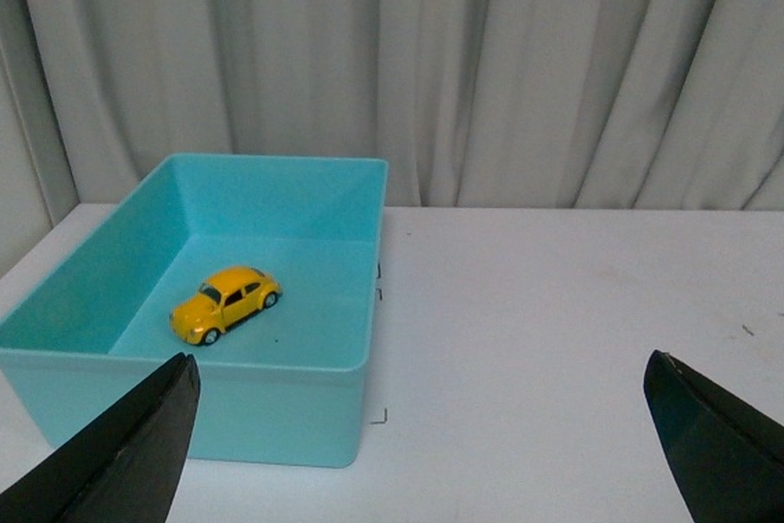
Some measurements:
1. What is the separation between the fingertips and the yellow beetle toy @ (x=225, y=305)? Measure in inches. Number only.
15.2
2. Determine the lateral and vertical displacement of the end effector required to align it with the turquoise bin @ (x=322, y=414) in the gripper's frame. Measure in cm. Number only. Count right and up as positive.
[-3.4, -19.5]
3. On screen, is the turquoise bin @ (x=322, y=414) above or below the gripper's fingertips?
below
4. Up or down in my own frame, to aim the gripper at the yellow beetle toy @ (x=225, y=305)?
down
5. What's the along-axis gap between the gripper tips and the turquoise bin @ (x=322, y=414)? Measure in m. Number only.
0.166
